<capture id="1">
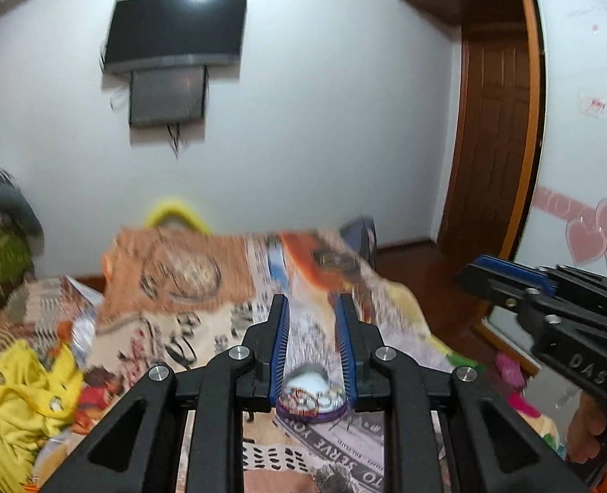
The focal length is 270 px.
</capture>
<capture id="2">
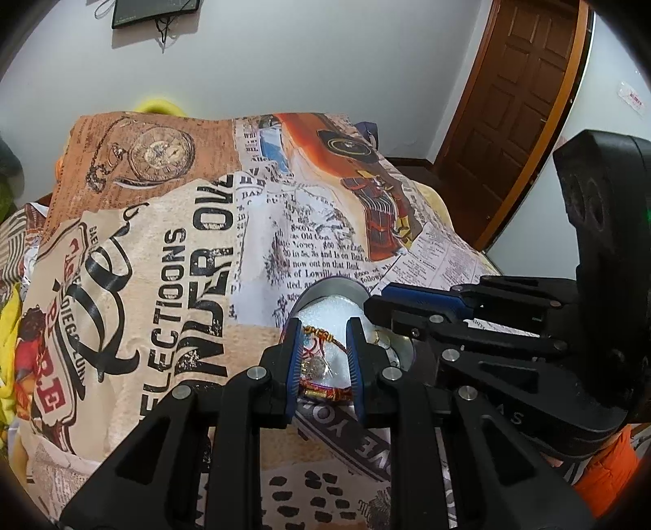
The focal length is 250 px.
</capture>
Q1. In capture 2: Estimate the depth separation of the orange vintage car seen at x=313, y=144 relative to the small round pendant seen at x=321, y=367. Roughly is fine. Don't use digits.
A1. Thirty-seven centimetres.

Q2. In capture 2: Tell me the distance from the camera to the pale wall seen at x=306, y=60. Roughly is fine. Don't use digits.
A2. Ninety-eight centimetres.

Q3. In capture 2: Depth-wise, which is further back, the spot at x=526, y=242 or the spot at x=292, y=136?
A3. The spot at x=526, y=242.

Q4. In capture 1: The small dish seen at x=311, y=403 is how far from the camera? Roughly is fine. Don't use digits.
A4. Thirty-four centimetres.

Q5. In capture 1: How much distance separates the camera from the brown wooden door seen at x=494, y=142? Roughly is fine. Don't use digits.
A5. One hundred forty-seven centimetres.

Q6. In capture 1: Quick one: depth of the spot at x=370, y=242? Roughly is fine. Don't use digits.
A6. One hundred sixty centimetres.

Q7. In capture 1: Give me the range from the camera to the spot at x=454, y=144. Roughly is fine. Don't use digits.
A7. One hundred eighty-three centimetres.

